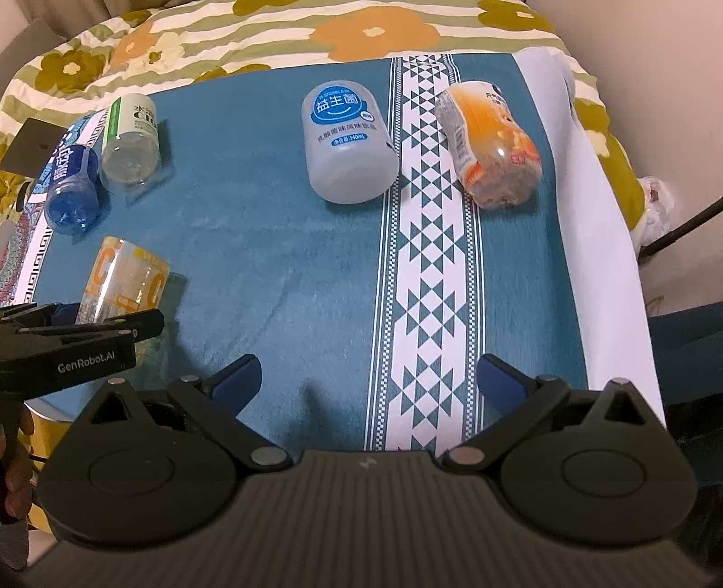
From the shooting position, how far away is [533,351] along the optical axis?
193mm

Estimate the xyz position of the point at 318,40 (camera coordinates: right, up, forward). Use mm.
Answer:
(-107, 542, 626)

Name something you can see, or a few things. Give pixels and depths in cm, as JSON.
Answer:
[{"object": "blue badge", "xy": [336, 102], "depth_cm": 20.3}]

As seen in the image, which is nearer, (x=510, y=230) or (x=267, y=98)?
(x=510, y=230)

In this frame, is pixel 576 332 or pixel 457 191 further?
pixel 457 191

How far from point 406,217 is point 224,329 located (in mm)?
150

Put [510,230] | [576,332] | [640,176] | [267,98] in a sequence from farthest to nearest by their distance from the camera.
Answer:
[640,176] > [267,98] > [510,230] > [576,332]

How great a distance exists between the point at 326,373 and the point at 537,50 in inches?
15.63

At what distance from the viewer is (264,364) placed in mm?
207

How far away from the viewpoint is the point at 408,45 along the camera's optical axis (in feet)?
1.942

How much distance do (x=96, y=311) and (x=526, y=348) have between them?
28.3cm

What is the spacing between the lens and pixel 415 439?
18.3cm

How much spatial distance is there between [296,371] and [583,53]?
1.084 meters

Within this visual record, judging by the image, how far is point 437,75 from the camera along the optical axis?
292 mm

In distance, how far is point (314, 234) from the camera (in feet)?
0.778

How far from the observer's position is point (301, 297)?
22.1 cm

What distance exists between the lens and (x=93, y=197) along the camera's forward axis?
0.808ft

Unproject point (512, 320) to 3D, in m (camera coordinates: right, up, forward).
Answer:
(0.095, -0.028, 0.203)
